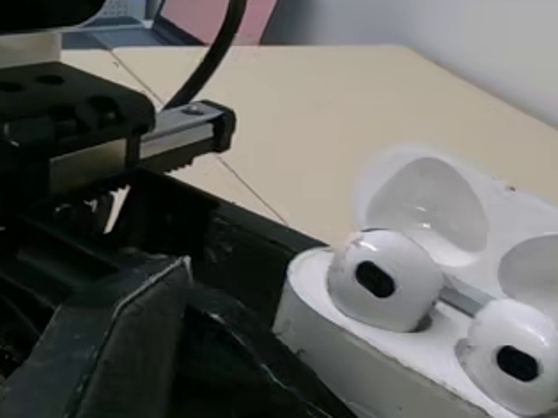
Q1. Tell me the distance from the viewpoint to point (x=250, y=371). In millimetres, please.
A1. About 101 mm from the camera.

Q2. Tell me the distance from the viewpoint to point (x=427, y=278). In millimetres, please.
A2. About 100 mm from the camera.

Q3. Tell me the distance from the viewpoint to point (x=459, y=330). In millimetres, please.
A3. About 102 mm from the camera.

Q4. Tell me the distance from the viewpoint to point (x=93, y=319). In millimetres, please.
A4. About 78 mm from the camera.

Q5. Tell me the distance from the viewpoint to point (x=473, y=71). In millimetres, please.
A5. About 812 mm from the camera.

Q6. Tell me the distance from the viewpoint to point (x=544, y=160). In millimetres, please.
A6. About 638 mm from the camera.

